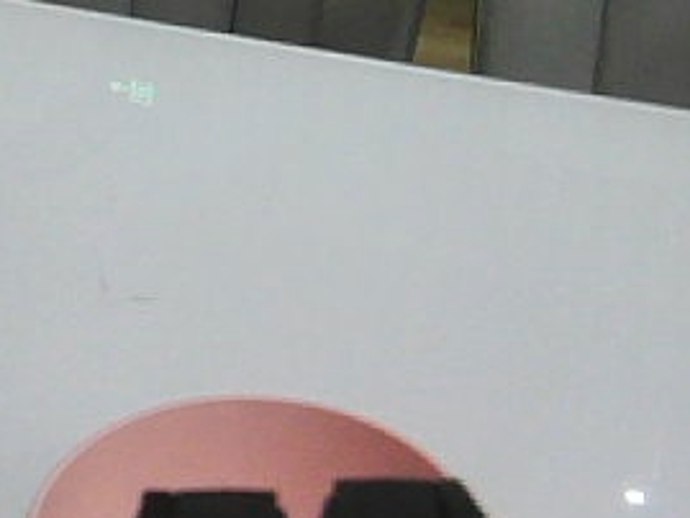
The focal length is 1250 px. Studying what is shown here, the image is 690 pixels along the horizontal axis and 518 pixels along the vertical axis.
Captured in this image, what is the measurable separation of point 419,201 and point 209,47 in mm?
280

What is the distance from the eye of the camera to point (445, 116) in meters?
0.839

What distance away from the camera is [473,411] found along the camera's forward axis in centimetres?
54.1

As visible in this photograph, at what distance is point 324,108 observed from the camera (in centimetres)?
83.7

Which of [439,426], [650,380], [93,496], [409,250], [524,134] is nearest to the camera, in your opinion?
[93,496]

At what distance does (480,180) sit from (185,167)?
17.7 centimetres

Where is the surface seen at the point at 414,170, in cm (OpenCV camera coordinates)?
(4.2, -5.4, 75.9)

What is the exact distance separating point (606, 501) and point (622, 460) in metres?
0.028

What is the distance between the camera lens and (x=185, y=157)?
2.458ft

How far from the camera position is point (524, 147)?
31.67 inches

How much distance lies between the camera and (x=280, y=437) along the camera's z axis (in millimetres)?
441

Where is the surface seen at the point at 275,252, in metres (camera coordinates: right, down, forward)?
(-0.036, -0.003, 0.653)

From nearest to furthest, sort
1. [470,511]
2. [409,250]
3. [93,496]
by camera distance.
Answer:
[470,511]
[93,496]
[409,250]

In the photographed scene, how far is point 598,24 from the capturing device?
4.165 feet

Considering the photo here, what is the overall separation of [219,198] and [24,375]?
0.200 meters

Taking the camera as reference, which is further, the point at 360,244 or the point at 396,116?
the point at 396,116

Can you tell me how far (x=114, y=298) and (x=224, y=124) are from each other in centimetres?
23.2

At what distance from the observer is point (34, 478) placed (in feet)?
1.560

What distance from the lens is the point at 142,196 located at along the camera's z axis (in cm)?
69.9

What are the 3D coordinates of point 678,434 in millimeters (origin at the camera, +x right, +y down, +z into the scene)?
(140, 74, 538)

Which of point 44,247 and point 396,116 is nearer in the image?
point 44,247

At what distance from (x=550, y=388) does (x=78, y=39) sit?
20.02 inches
